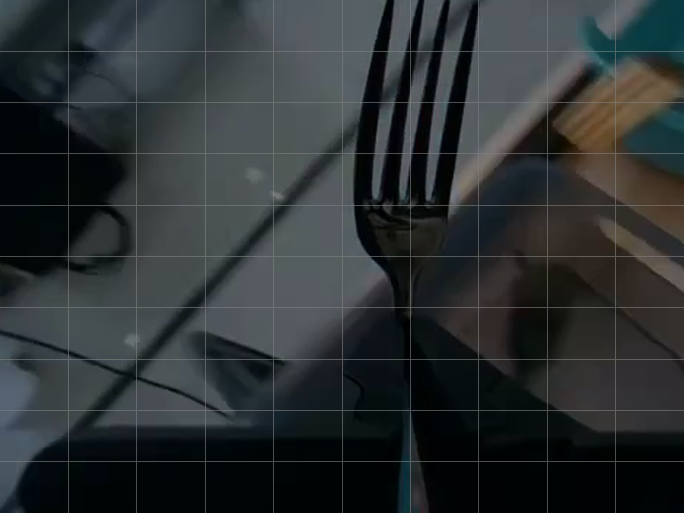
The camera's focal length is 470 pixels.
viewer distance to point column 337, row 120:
162 cm
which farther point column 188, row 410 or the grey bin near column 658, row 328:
point column 188, row 410
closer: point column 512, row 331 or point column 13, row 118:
point column 512, row 331
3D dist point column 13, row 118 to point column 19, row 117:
2 cm
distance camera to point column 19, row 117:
173 cm
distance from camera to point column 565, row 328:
23 cm
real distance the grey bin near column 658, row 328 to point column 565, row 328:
4 cm
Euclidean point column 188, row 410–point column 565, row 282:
137 cm
